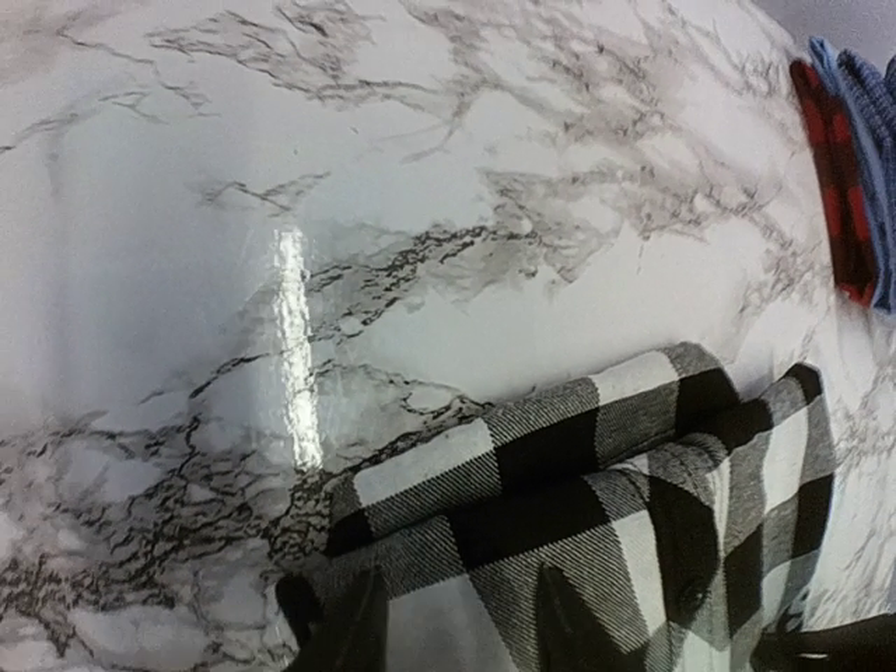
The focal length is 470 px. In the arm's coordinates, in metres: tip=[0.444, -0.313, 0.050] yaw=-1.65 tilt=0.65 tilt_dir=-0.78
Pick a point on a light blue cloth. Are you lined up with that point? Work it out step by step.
Light blue cloth: at (826, 62)
Where the gripper would land if lowered vertically: (461, 591)
Gap right in the image ≈ 0.322 m
Gap up in the image ≈ 0.277 m
Image right, in the arm's axes = (cos(yaw), sin(yaw)) = (cos(-1.65), sin(-1.65)) = (-0.079, -0.997)
Image up, in the arm's axes = (-sin(yaw), cos(yaw)) = (0.997, -0.079)
Move = gap right × image right + gap up × image up = 0.322 × (-0.079, -0.997) + 0.277 × (0.997, -0.079) = (0.251, -0.343) m
New position = tip + move = (0.444, -0.313) + (0.251, -0.343) = (0.695, -0.656) m
Distance to move = √(0.251² + (-0.343)²) = 0.425 m
Lined up (within 0.02 m)? 0.425 ≥ 0.02, so no
